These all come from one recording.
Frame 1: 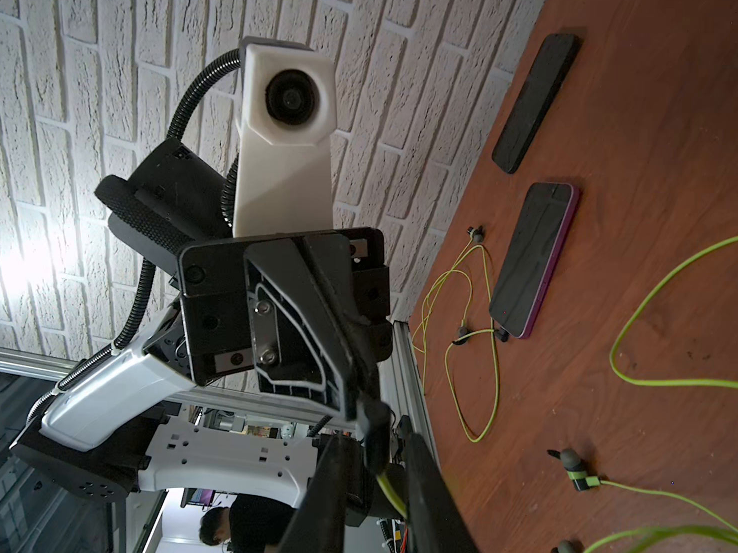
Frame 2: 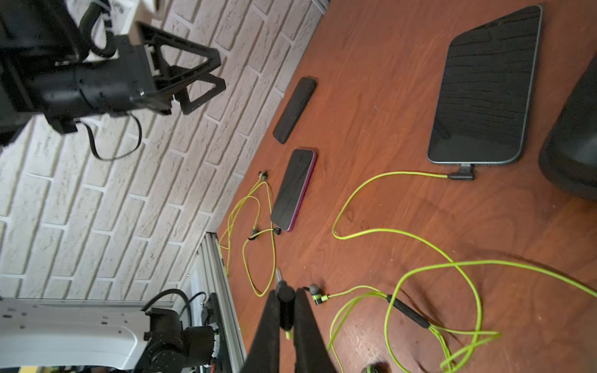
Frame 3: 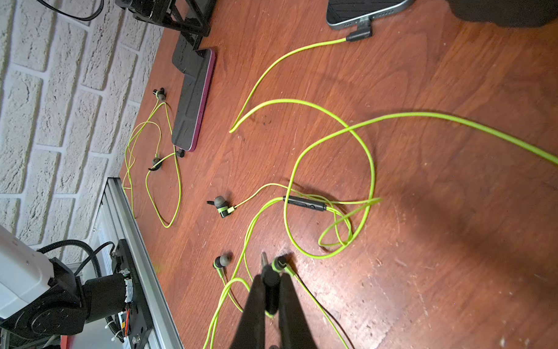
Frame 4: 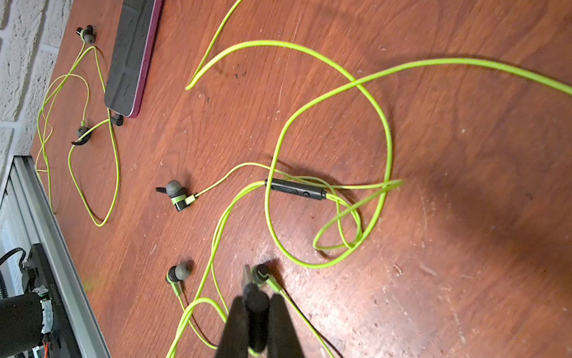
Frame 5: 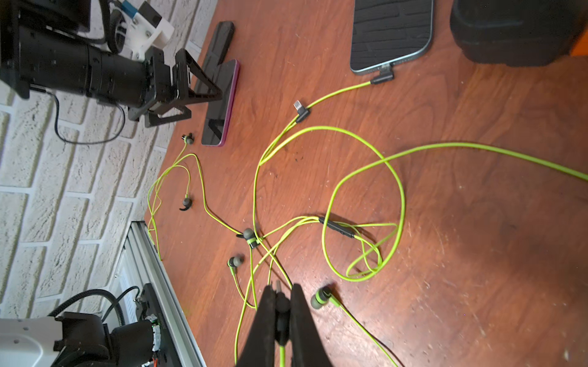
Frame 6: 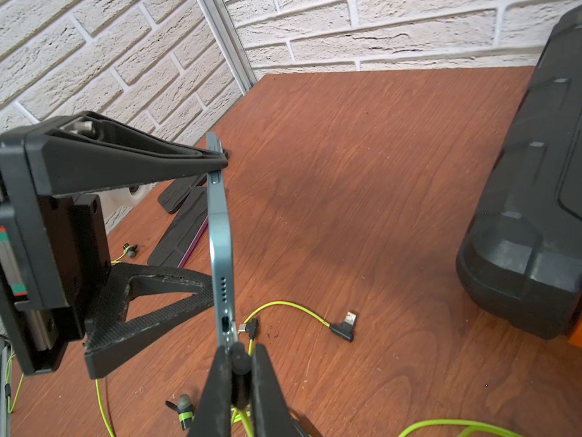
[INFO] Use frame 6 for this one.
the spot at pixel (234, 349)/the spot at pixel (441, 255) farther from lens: The spot at pixel (441, 255)
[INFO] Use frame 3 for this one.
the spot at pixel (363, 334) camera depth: 14.8 centimetres
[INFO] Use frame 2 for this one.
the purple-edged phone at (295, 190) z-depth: 37.7 centimetres
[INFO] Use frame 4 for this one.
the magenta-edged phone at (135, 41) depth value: 27.7 centimetres
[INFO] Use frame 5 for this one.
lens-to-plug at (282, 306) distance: 7.8 centimetres
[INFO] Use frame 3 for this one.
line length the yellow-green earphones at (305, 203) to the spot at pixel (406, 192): 7.3 centimetres
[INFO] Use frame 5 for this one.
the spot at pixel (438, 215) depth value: 14.9 centimetres
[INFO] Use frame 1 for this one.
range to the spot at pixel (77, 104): 51.8 centimetres
